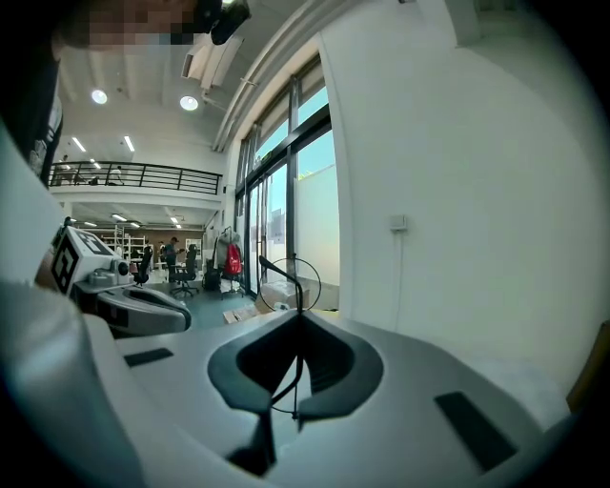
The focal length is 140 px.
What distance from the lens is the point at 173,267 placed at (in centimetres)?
299.7

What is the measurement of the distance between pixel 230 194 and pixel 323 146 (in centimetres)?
344.7

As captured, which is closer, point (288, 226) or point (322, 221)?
point (322, 221)

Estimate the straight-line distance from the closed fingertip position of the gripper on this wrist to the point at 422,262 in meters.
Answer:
0.757

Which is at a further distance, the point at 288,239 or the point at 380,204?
the point at 288,239

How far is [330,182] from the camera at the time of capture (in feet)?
4.861

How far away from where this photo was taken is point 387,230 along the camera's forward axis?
721 millimetres

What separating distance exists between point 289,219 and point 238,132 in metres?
4.166

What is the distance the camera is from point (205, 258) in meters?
3.832

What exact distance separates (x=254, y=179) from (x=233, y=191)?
1508 millimetres

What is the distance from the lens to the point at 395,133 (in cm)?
64.8

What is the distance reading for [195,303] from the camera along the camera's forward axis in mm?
2404

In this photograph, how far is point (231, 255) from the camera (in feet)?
9.170

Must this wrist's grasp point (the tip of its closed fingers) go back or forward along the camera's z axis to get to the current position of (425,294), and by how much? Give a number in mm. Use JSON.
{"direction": "forward", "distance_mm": 439}

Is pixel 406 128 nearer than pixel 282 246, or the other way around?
pixel 406 128

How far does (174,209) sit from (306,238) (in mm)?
5251

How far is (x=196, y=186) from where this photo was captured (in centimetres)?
419.4

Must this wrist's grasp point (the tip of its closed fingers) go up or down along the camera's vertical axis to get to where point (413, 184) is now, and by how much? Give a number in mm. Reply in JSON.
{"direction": "up", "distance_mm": 338}

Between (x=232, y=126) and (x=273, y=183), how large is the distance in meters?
3.519

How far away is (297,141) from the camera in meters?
1.810

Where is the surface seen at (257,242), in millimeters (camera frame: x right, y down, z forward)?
(-870, 62, 2738)

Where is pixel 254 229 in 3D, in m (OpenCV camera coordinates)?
(-1.032, -0.219, 2.976)

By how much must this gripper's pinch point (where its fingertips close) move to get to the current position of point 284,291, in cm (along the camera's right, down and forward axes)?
(-16.5, 45.1, 123.4)

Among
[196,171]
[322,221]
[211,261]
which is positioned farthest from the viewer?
[196,171]

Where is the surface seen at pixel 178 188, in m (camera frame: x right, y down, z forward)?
(-4.175, -1.734, 3.802)

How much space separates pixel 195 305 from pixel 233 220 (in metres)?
2.516

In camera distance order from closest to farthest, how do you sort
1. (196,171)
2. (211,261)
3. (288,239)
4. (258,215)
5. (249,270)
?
(288,239) → (258,215) → (249,270) → (211,261) → (196,171)
